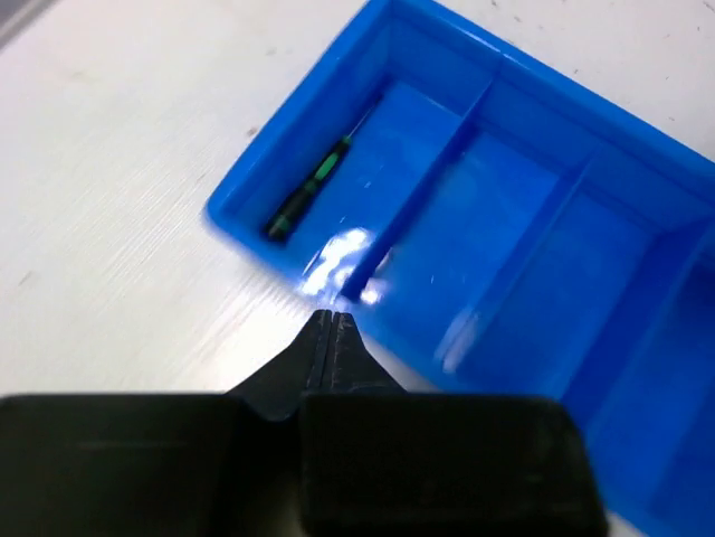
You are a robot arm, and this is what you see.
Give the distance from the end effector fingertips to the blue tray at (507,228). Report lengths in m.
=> 0.227 m
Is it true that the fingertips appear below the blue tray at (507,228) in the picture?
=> yes
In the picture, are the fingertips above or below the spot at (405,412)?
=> above
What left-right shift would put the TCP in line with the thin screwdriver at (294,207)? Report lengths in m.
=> 0.036 m left
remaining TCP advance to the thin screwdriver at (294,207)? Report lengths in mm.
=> 159 mm
